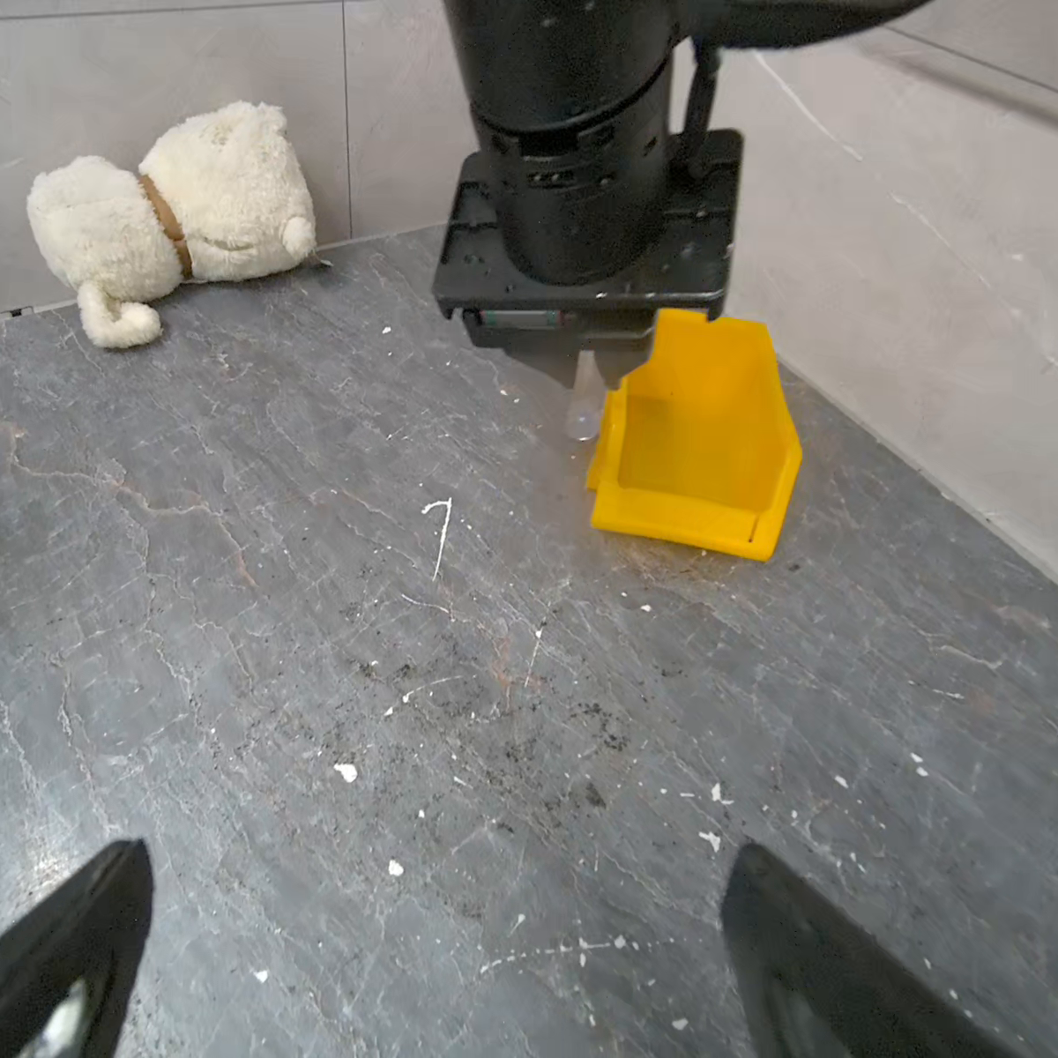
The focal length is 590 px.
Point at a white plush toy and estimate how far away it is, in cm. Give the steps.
Location: (208, 218)
Opposite edges: (53, 271), (304, 181)
Size in the image = √((304 − 53)² + (271 − 181)²) = 267 px
True size ≈ 22.4 cm
Depth = focal length × true size ÷ size in the image = 590 × 22.4 ÷ 267 = 49.5 cm
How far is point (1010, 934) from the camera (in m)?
0.297
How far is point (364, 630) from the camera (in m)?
0.370
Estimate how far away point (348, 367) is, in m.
0.516
